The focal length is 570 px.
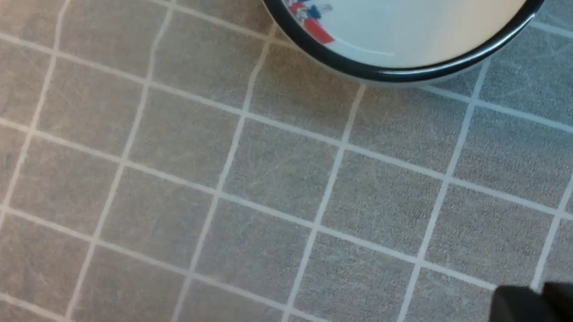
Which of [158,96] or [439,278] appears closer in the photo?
[439,278]

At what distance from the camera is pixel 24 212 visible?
0.281 m

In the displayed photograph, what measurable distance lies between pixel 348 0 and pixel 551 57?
94 mm

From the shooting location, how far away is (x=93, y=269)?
0.273 metres

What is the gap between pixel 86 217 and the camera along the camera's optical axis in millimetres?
276

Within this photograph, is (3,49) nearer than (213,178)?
No

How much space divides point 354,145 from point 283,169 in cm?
3.4

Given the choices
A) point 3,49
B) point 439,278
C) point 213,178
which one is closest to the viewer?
point 439,278

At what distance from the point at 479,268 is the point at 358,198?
0.061m

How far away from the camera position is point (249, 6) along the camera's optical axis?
272mm

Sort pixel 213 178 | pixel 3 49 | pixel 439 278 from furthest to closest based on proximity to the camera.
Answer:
pixel 3 49
pixel 213 178
pixel 439 278

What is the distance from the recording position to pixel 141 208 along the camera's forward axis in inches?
10.70

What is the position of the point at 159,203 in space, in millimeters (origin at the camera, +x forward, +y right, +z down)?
(271, -59, 20)

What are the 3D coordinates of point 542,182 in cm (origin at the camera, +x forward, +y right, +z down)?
(24.3, 11.1, 0.9)

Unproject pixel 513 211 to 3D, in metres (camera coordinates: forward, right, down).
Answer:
(0.244, 0.099, 0.022)

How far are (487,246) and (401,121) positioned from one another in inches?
2.62

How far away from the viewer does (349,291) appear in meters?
0.252

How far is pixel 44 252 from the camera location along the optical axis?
27.8 cm

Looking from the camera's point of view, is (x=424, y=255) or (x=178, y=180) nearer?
(x=424, y=255)

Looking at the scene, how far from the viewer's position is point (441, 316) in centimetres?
24.4

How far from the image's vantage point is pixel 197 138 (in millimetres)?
270

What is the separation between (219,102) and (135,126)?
4.2cm

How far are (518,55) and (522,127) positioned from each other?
0.032 m
